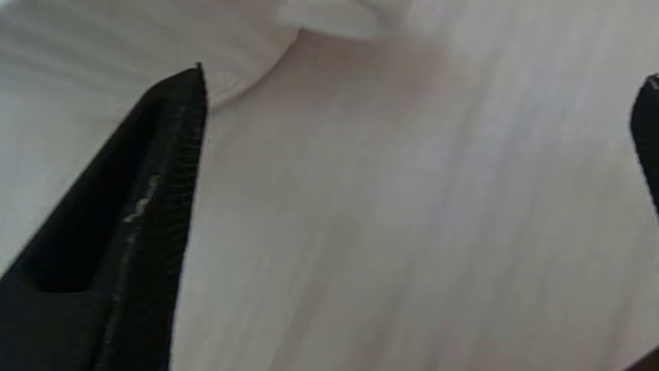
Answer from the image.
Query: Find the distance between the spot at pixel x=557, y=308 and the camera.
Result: ~0.167m
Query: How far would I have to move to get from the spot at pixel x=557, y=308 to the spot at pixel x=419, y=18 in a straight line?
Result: ~0.083m
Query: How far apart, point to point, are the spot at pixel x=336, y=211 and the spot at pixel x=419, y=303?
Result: ~0.032m
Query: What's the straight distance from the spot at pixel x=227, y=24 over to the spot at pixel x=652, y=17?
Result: ~0.106m
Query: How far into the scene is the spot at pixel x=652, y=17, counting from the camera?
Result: ~0.161m
